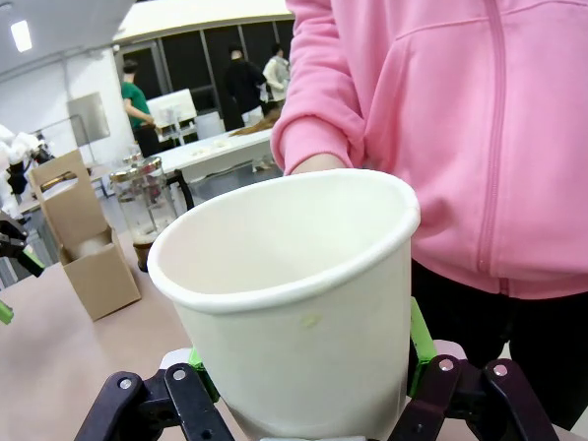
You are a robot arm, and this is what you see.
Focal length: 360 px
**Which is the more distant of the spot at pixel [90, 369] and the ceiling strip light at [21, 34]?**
the ceiling strip light at [21, 34]

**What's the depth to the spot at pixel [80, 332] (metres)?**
approximately 0.42 m

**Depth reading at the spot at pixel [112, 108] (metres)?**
approximately 5.53 m

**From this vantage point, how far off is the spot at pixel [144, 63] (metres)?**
approximately 5.63 m

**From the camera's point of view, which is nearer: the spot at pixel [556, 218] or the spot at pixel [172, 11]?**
the spot at pixel [556, 218]

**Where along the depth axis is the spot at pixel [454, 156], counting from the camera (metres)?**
approximately 0.27 m

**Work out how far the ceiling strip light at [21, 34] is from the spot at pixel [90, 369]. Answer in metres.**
approximately 4.52 m

